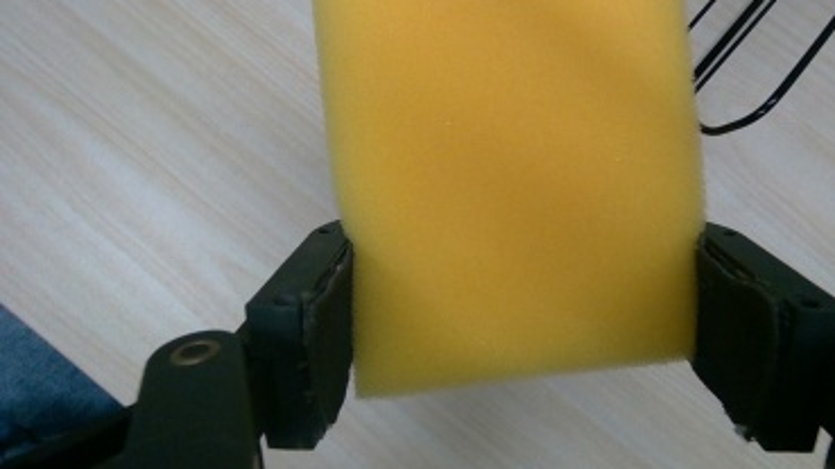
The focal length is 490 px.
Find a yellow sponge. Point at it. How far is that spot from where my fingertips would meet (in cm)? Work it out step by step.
Where the fingertips would meet: pixel (517, 248), depth ~ 11.2 cm
Yellow sponge: pixel (505, 60), depth ~ 8.9 cm
Forward = object depth - fingertip depth = 8.9 - 11.2 = -2.3 cm
Right of the fingertips ~ -0.4 cm
Down from the fingertips ~ -3.5 cm
Distance = sqrt(forward**2 + right**2 + down**2) = sqrt((-2.3)**2 + (-0.4)**2 + (-3.5)**2) = 4.2 cm
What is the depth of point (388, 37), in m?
0.09
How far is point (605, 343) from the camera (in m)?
0.09
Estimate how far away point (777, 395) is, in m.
0.07
